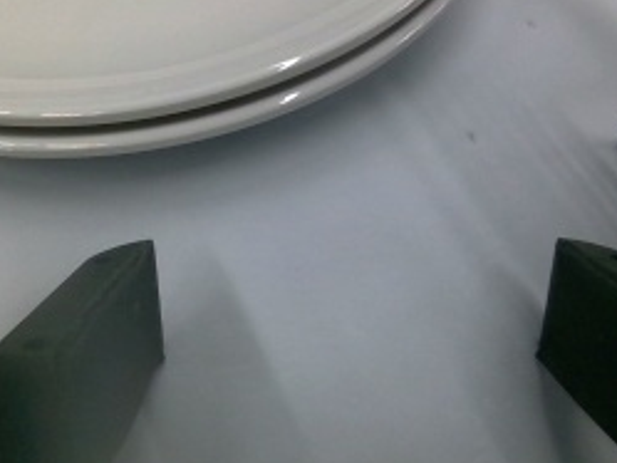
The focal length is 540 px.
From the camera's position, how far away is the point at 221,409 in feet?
0.33

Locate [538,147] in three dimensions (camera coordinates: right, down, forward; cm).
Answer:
(5.5, -2.0, 12.8)

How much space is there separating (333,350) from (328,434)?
0.052ft

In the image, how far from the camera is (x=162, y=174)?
0.13 meters

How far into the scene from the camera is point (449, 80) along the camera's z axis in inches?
5.50

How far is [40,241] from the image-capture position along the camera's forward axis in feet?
0.39

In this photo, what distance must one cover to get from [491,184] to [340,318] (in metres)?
0.05

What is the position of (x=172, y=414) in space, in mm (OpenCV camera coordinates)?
(-25, 34, 100)

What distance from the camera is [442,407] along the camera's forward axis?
99mm

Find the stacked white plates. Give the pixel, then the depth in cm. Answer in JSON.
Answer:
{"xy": [125, 28], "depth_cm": 14.6}

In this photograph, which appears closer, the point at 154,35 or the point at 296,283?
the point at 296,283

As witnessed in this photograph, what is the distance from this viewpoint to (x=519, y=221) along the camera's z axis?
11.9cm

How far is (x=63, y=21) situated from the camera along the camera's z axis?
0.484 ft

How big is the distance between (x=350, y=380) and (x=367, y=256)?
0.03 meters

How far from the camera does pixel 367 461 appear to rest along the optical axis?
0.312ft

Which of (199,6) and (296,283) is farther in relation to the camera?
(199,6)

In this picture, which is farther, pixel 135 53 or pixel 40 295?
pixel 135 53
